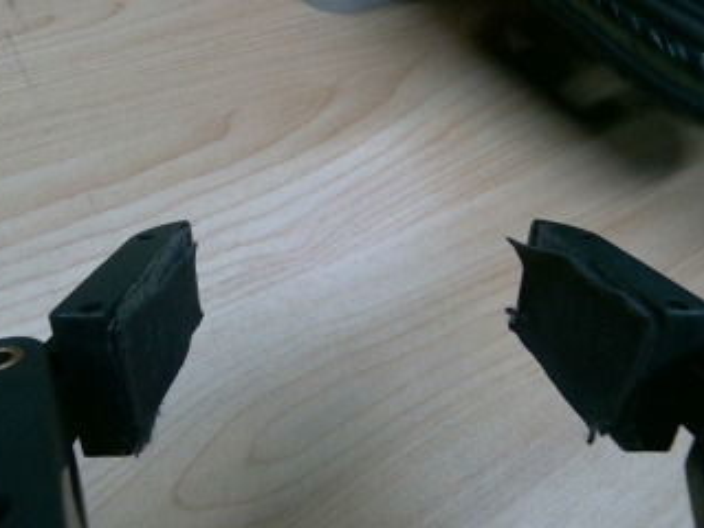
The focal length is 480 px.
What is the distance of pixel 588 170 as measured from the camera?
216 millimetres

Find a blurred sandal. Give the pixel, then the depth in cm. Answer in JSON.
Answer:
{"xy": [698, 56], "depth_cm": 16.5}

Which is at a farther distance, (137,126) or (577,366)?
(137,126)

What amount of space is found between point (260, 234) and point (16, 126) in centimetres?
10.9

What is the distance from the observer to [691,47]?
6.53 inches

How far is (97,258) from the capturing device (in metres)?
0.15

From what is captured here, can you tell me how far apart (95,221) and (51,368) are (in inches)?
4.34

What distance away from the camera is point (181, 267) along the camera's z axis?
9.5 cm

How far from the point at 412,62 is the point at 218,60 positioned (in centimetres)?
9.5

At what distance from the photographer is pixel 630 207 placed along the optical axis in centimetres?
20.7

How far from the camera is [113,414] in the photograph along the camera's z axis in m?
0.07

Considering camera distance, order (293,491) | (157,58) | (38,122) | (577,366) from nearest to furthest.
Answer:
(577,366) < (293,491) < (38,122) < (157,58)

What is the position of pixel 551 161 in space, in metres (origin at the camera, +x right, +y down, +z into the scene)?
(0.088, -0.045, 0.215)

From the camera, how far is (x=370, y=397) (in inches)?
5.69

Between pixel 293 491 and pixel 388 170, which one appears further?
pixel 388 170

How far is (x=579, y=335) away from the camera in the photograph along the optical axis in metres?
0.09

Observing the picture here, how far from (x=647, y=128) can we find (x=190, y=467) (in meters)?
0.25

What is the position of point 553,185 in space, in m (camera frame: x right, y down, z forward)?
(0.085, -0.033, 0.207)
